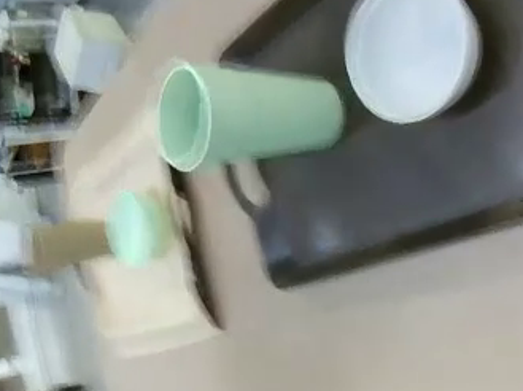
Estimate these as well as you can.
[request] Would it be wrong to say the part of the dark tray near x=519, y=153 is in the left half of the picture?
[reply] Yes.
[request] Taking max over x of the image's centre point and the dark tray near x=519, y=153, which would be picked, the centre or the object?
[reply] The object.
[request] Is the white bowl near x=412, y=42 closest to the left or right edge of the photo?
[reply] Right.
